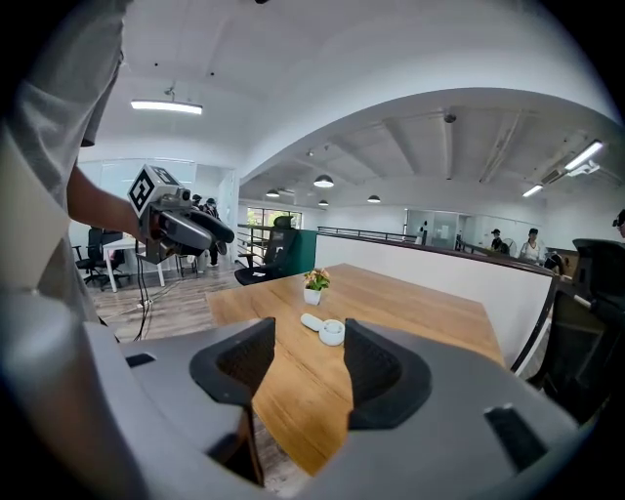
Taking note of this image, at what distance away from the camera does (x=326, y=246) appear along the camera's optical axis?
137.0 cm

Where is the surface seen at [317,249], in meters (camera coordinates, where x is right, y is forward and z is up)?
(0.057, 1.455, -0.015)

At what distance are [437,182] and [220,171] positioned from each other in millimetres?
7124

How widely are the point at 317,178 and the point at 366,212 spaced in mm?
3424

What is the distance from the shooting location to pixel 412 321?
0.46 m

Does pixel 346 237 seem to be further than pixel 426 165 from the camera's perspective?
No

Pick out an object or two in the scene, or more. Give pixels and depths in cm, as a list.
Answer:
- table [430,305]: 56.6 cm
- small potted flower [312,284]: 54.1 cm
- small white hand-held fan [324,329]: 37.5 cm

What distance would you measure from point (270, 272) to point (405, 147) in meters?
4.87

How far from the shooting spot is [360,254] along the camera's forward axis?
44.15 inches

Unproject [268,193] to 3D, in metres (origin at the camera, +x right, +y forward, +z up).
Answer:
(-1.617, 5.108, 1.989)

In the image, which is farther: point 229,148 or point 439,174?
point 439,174

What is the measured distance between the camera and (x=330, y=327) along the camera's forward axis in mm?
381

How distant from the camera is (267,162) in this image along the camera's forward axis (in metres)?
2.38

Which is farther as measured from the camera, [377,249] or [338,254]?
[338,254]

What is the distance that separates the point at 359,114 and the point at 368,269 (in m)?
1.42

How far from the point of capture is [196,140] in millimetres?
2185

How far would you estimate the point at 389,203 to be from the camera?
565.5cm

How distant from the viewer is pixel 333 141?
357.5 cm
